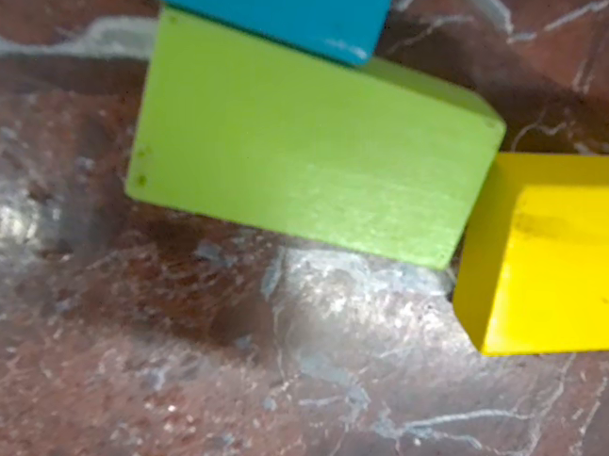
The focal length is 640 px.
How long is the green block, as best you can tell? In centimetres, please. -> I'd put the green block at 4.9 centimeters.
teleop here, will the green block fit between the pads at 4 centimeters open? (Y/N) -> Y
